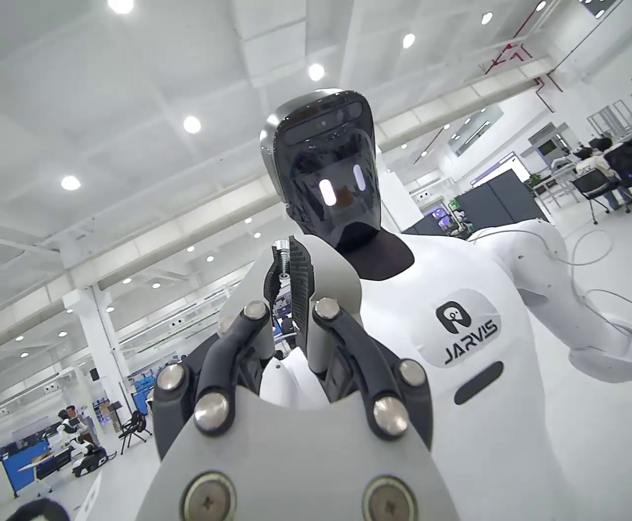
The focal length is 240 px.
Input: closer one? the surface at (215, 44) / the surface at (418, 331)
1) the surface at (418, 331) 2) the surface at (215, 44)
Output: 1
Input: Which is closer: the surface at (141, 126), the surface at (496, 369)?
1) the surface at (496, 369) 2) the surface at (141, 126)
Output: 1
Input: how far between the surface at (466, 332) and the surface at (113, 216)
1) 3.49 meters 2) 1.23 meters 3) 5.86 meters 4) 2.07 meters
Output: 3
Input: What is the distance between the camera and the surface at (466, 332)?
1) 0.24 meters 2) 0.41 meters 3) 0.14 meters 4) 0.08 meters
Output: 1
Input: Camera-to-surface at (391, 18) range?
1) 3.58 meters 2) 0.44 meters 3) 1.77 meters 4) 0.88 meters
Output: 1
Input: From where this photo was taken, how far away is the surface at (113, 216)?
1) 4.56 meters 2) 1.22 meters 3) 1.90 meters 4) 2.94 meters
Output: 1
